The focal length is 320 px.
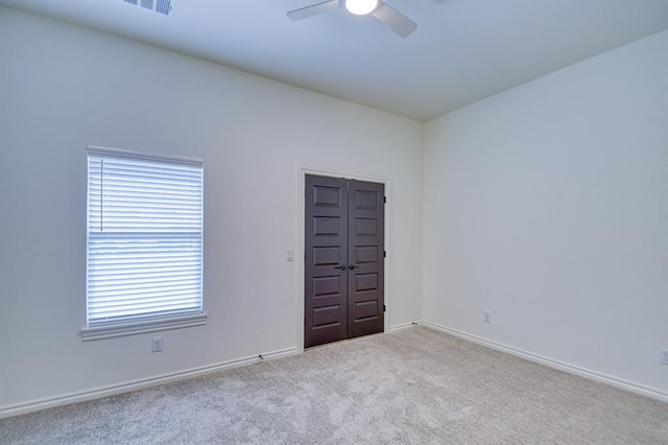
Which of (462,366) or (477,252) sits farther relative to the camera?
(477,252)

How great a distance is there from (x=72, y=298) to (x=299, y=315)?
6.82ft

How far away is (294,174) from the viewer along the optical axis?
3.66 metres

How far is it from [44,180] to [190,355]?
191 centimetres

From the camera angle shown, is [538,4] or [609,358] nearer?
[538,4]

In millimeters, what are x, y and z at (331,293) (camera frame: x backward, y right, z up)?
(-3920, -32, -872)

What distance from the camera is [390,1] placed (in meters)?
2.31

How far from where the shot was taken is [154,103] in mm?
2893

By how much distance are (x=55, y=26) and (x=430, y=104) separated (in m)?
3.88

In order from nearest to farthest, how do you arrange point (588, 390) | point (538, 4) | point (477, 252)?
point (538, 4) → point (588, 390) → point (477, 252)

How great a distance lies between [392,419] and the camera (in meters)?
2.33

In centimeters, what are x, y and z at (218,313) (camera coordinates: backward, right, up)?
(-315, -115, -91)

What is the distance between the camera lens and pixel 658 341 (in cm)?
263

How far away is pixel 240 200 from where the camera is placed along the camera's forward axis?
3301 millimetres

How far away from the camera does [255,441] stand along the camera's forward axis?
2088mm

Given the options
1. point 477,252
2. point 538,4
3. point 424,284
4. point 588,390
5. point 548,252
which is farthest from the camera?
point 424,284

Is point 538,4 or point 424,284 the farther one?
point 424,284

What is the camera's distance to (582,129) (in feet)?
10.2

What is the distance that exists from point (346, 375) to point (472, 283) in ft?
6.87

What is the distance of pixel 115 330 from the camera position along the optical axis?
8.80ft

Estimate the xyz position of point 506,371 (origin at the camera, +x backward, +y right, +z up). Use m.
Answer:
(-3.14, 1.71, -1.48)

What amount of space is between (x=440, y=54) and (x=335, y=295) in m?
2.85

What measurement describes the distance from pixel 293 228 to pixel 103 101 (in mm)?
2078
